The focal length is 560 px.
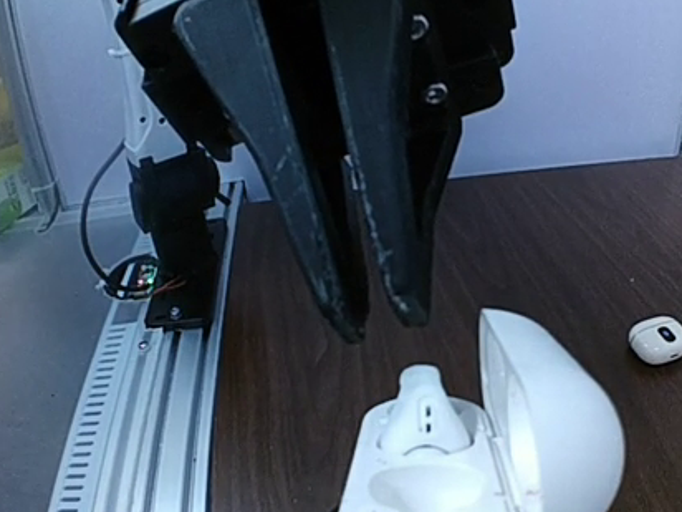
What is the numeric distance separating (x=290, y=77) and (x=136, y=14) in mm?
48

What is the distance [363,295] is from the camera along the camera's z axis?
0.106m

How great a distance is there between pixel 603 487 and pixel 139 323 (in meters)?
0.531

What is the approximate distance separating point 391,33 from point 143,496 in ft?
1.250

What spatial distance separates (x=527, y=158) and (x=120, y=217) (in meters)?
0.595

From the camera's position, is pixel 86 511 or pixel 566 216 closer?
pixel 86 511

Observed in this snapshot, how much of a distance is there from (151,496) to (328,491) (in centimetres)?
13.0

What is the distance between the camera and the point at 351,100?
9.8cm

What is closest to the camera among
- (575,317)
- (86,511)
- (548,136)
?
(86,511)

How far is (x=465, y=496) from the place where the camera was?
0.235ft

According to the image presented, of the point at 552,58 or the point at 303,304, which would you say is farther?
the point at 552,58

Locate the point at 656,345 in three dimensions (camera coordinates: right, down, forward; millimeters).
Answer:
(260, 77, 413)

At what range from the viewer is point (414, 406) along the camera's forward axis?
0.294 ft

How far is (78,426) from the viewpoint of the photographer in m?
0.431

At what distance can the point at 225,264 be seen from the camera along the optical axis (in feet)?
2.045

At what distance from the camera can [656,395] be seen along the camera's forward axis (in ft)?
1.290

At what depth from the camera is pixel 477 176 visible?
0.743 metres

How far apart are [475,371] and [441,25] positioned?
35.5 centimetres

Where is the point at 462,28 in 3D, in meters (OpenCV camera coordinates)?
(0.032, -0.062, 0.141)

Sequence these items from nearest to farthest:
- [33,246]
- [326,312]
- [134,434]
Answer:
1. [326,312]
2. [134,434]
3. [33,246]

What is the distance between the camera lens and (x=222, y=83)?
0.107 meters

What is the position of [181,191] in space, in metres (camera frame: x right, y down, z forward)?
(-0.155, -0.061, 0.527)

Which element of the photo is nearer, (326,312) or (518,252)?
(326,312)
